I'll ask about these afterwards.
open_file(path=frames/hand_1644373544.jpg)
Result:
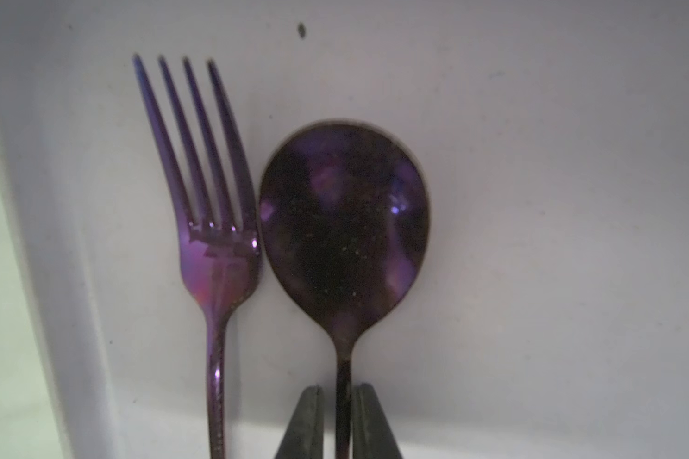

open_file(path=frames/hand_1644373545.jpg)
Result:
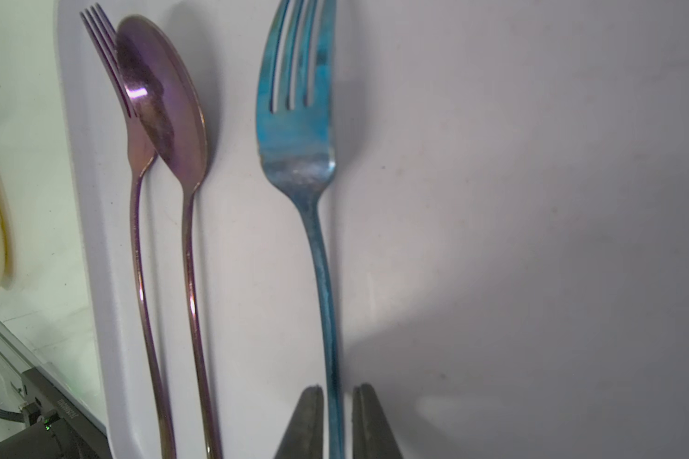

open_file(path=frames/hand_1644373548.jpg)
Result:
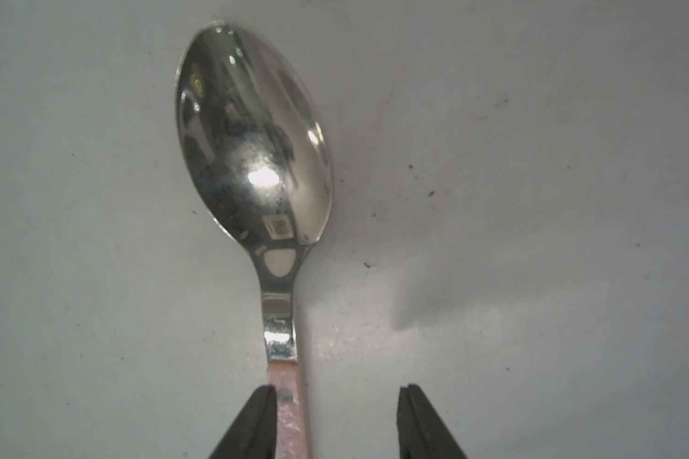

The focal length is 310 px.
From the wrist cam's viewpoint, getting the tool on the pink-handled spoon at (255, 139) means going up.
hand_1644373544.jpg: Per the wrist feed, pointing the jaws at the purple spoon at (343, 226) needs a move up.
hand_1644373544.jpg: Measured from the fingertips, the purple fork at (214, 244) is 0.059 m away.
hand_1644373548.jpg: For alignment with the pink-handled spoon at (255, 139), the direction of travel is left.
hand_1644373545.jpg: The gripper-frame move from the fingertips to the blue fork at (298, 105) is 0.012 m to the left, 0.078 m up and 0.019 m forward.
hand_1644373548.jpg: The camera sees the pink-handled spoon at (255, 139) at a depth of 0.080 m.
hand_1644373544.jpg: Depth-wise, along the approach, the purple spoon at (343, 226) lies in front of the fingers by 0.005 m.
